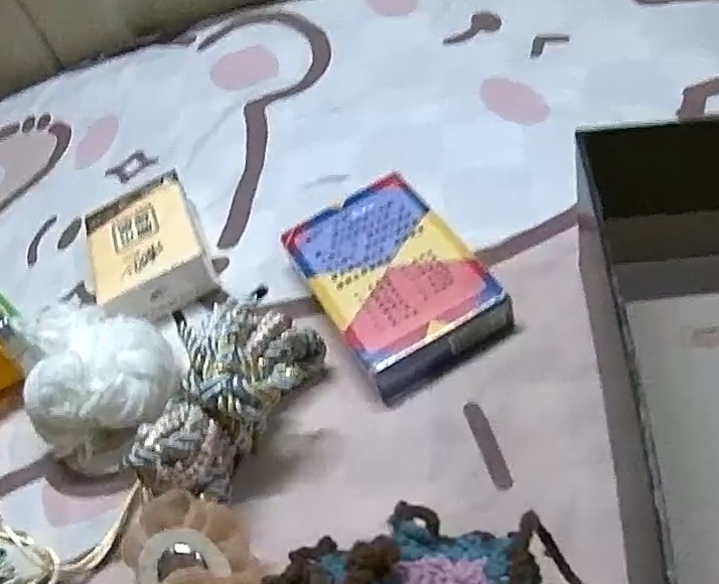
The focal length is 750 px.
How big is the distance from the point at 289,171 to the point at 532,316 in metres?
0.154

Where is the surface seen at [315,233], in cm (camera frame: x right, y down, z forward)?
(-1.8, -2.5, 31.7)

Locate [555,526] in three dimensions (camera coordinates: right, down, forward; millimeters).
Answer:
(64, 74, 228)

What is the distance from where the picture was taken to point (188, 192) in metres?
0.390

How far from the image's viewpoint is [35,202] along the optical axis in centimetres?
43.7

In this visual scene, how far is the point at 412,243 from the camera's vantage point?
298mm

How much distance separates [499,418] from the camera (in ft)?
0.847

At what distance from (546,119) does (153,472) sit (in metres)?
0.245

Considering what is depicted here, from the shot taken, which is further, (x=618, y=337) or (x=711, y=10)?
(x=711, y=10)

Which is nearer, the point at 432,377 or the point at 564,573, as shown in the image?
the point at 564,573

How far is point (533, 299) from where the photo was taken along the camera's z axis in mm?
287

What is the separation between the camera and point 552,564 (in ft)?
0.720

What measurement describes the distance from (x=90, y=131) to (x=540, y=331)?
333 millimetres

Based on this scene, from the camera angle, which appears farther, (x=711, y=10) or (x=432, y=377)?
(x=711, y=10)

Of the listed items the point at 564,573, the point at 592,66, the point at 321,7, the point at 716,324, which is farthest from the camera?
the point at 321,7

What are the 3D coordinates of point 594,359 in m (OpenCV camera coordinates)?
(0.085, 0.023, 0.263)

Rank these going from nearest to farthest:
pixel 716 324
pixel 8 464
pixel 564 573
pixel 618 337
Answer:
1. pixel 618 337
2. pixel 564 573
3. pixel 716 324
4. pixel 8 464

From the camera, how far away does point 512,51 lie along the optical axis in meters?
0.398

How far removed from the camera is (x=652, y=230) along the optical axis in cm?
27.0

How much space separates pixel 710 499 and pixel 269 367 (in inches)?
6.24

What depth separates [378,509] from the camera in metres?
0.248

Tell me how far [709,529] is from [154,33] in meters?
0.485

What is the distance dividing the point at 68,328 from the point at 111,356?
0.93 inches
